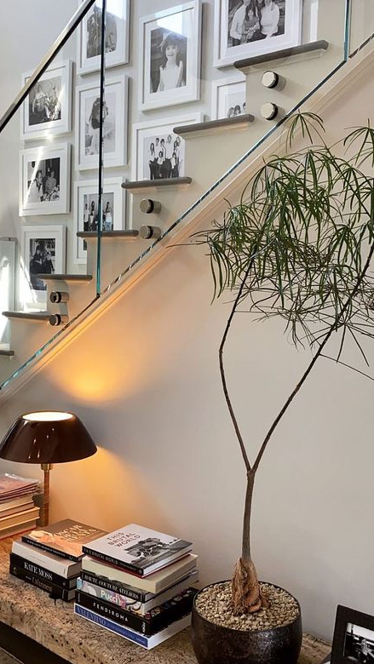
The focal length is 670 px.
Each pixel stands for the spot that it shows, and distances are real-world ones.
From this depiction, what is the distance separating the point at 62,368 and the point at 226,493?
0.89 metres

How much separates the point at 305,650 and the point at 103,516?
0.99 metres

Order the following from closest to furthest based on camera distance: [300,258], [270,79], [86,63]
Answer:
[300,258]
[270,79]
[86,63]

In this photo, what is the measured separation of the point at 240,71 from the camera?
6.35ft

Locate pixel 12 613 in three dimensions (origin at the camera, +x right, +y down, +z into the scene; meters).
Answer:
(-0.54, 0.87, 2.08)

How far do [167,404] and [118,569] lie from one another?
0.61 metres

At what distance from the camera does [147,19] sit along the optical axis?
223cm

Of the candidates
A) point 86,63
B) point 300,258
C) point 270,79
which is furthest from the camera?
point 86,63

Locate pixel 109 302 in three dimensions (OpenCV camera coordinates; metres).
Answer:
(-0.29, -0.11, 2.48)

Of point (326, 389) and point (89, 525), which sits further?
point (89, 525)

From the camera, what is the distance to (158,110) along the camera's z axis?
83.2 inches

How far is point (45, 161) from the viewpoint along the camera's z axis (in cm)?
249

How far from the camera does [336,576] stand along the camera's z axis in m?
1.97

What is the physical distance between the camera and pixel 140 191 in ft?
7.15

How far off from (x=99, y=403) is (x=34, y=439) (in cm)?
33

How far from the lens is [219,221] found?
2148mm

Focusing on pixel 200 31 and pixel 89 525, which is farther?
pixel 89 525

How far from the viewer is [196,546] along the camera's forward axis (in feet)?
7.56

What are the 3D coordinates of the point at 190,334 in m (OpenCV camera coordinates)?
(0.01, 0.01, 2.28)

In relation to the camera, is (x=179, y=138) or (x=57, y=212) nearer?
(x=179, y=138)

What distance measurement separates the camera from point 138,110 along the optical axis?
217cm

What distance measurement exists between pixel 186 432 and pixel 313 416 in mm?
503

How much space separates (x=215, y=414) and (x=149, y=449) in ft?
1.13
